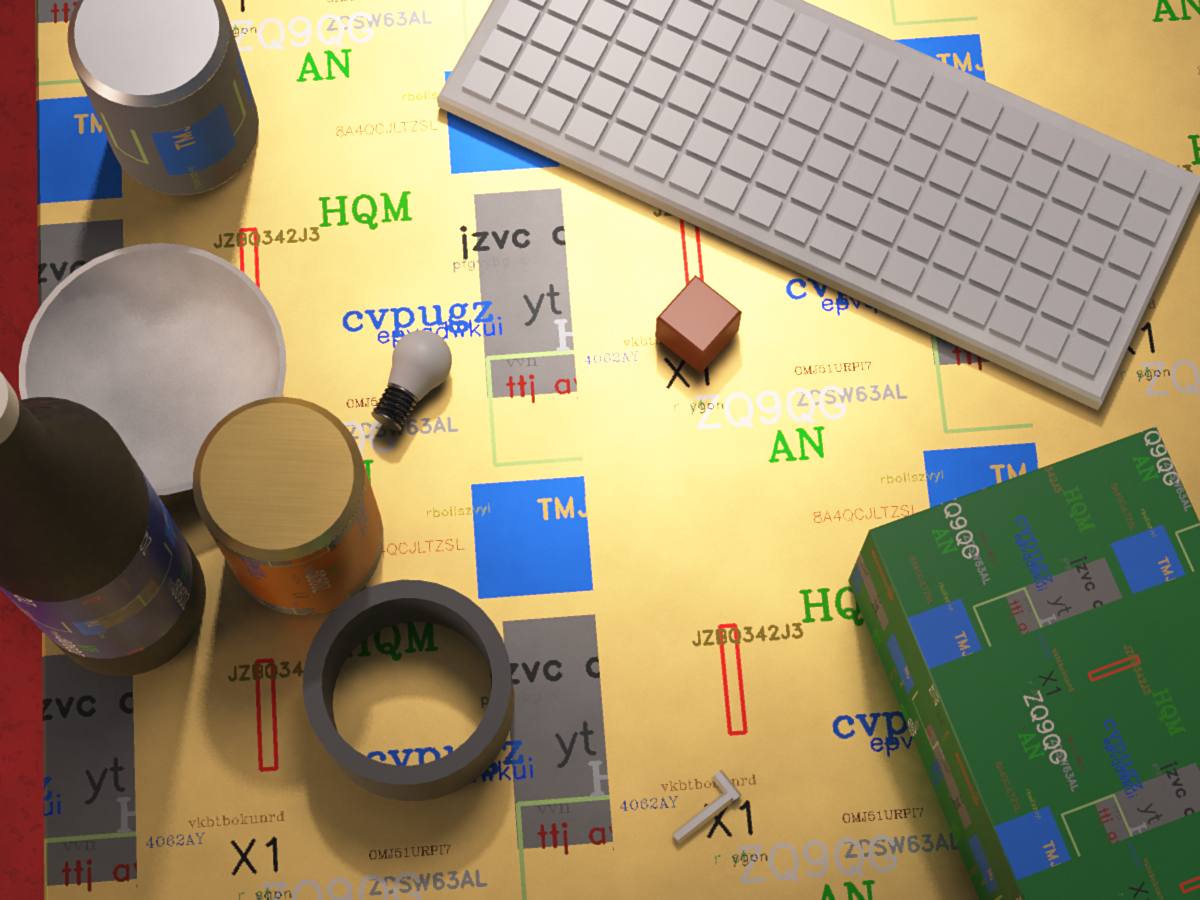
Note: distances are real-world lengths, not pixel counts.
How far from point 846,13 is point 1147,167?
0.560ft

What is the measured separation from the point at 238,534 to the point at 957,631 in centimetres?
31.1

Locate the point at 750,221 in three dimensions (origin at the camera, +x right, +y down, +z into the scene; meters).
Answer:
(0.073, -0.111, 1.176)

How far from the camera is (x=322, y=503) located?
1035 mm

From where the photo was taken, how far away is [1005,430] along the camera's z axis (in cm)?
116.0

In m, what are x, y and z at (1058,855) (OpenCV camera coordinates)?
(0.191, 0.169, 1.008)

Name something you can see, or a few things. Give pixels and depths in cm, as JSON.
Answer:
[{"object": "cube", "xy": [698, 323], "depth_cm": 114.5}, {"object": "can", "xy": [166, 89], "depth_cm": 109.1}]

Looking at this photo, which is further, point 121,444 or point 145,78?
point 145,78

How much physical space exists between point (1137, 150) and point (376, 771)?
0.48m

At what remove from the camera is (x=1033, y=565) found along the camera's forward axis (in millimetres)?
1044

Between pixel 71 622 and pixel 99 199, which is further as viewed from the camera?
pixel 99 199

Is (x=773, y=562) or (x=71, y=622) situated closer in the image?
(x=71, y=622)

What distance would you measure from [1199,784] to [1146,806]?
0.081 ft

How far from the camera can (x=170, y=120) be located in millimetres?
1109

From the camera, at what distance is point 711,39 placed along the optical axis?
3.941 ft

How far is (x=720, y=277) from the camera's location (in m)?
1.18

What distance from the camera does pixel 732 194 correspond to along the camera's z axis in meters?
1.18

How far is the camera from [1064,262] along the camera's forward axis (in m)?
1.17
